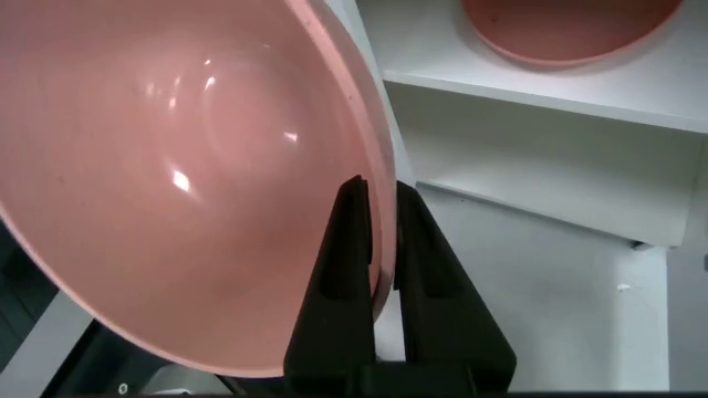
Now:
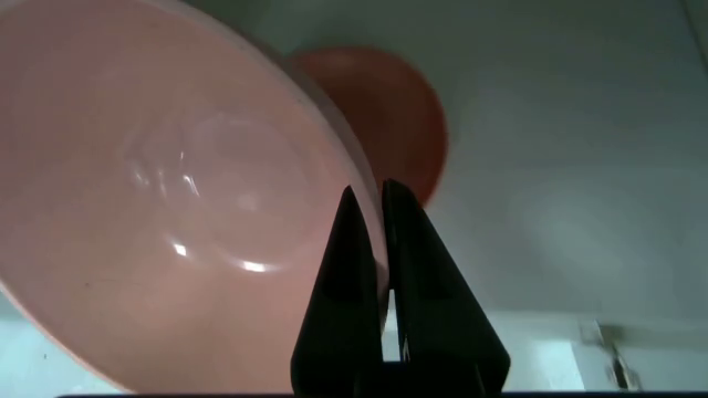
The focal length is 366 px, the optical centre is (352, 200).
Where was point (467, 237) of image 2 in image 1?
[692, 48]
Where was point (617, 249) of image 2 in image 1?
out of view
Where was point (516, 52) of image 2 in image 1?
out of view
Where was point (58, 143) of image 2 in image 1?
out of view
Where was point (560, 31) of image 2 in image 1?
out of view
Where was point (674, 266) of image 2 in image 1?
out of view
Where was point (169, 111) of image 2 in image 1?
out of view
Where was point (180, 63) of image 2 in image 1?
out of view
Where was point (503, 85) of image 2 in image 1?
out of view
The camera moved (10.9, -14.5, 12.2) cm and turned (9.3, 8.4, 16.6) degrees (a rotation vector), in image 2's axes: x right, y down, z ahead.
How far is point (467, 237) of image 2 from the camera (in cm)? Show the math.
Same point in image 1: (692, 48)
Lens distortion: small
Without the rotation = (692, 48) rotated by (-9.3, -8.4, -16.6) degrees = (548, 57)
Disparity in y = 57 - 237 = -180 px
Pixels from centre = 57 - 200 = -143 px
Depth = (focal length × move down - pixels from centre × move ahead) / disparity = (366 × (-14.5) - (-143) × 12.2) / (-180) = (-5307 - (-1744.6)) / (-180) = -3562.4 / (-180) = 19.8 cm
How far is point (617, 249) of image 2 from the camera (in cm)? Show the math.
Same point in image 1: out of view, so can't triangulate
Depth by eye ≈ 17.6 cm
